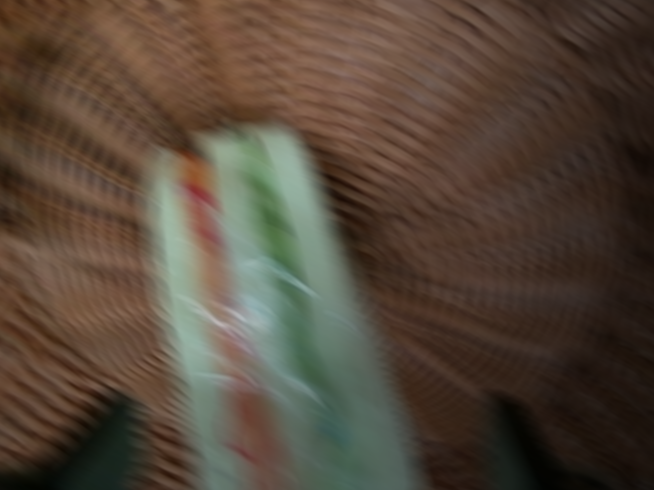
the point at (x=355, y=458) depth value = 15.2cm
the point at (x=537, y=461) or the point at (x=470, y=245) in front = the point at (x=537, y=461)
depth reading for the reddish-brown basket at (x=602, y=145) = 18.1cm
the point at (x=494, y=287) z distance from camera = 20.6cm
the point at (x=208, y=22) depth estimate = 17.6cm
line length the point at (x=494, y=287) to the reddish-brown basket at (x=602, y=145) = 6.0cm
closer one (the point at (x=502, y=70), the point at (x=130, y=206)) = the point at (x=502, y=70)
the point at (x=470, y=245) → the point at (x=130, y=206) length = 11.8cm
